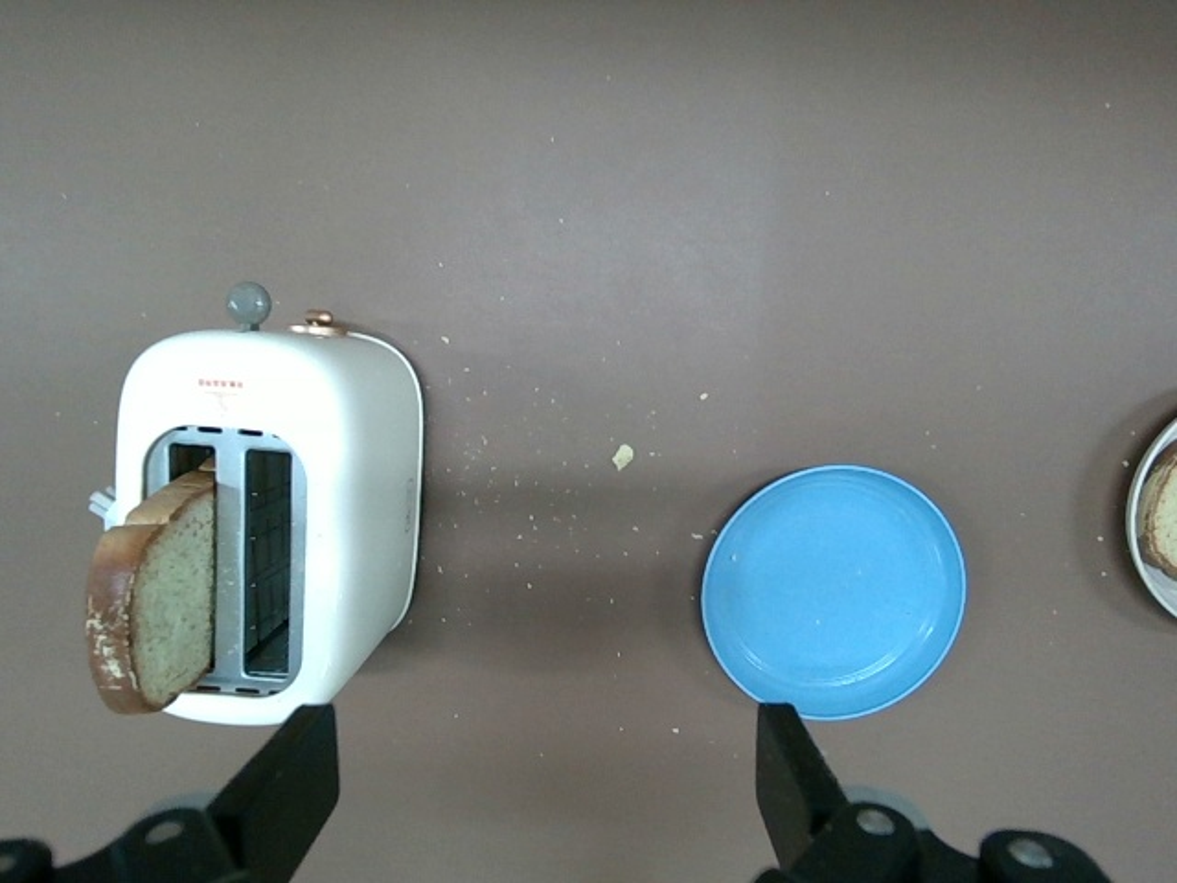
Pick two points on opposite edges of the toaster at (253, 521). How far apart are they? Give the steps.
Actual size ≈ 24.0 cm
Opposite edges: (242, 724), (267, 294)
Size in the image = sqrt((267 - 242)^2 + (724 - 294)^2) = 431 px
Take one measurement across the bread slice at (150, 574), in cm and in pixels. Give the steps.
Actual size ≈ 10.3 cm
Opposite edges: (150, 497), (150, 710)
Size in the image = 710 - 497 = 213 px
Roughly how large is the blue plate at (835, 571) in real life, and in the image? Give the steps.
Actual size ≈ 19.6 cm
Opposite edges: (703, 592), (964, 592)
Size in the image = 964 - 703 = 261 px
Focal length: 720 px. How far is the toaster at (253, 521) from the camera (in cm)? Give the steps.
Distance from the camera = focal length * actual size / size in the image = 720 * 24.0 / 431 = 40.1 cm
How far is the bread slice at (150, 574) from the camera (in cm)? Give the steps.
Distance from the camera = focal length * actual size / size in the image = 720 * 10.3 / 213 = 34.8 cm
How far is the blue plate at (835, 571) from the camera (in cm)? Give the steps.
Distance from the camera = focal length * actual size / size in the image = 720 * 19.6 / 261 = 54.1 cm
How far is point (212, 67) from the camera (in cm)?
50.2
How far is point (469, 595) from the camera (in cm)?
55.4
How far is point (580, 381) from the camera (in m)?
0.532
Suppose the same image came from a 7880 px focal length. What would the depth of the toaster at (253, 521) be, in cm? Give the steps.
Distance from the camera = focal length * actual size / size in the image = 7880 * 24.0 / 431 = 438.8 cm
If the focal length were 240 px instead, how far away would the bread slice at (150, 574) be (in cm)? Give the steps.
Distance from the camera = focal length * actual size / size in the image = 240 * 10.3 / 213 = 11.6 cm
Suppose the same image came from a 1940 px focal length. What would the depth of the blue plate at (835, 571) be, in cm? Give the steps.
Distance from the camera = focal length * actual size / size in the image = 1940 * 19.6 / 261 = 145.7 cm
